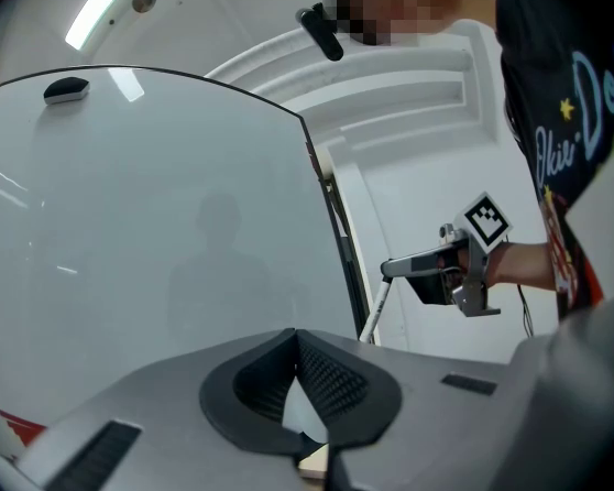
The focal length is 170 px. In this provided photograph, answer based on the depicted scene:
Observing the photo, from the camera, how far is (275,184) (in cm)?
35.8

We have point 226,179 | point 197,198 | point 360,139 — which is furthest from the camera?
point 360,139

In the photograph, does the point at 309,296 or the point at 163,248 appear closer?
the point at 163,248

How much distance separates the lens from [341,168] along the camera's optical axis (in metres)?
0.764

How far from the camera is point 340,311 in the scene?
35.7 centimetres

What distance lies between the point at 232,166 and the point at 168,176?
12.6 centimetres

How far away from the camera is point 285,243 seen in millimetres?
325

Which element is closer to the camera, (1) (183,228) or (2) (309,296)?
(1) (183,228)

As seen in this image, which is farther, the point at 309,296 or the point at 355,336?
the point at 355,336

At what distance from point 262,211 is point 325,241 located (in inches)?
6.50

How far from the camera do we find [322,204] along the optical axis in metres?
0.440

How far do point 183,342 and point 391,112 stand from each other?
1.322 metres

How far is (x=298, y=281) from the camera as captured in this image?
0.317 meters

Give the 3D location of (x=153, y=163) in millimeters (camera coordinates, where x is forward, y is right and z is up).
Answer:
(200, -259, 143)

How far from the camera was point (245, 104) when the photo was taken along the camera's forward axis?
39.0 centimetres

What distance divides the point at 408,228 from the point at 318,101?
2.685 feet

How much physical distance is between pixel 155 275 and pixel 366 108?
4.033 ft

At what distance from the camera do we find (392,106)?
31.53 inches

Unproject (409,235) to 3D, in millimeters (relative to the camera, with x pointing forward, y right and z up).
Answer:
(672, 451, 46)

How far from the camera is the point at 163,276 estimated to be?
17.7 centimetres

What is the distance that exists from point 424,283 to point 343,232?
26.9cm

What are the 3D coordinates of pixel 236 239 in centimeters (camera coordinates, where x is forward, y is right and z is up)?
(26.4, -11.9, 1.0)

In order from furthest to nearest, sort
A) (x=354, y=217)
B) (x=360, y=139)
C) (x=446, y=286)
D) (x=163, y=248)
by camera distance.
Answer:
(x=360, y=139) > (x=354, y=217) > (x=446, y=286) > (x=163, y=248)
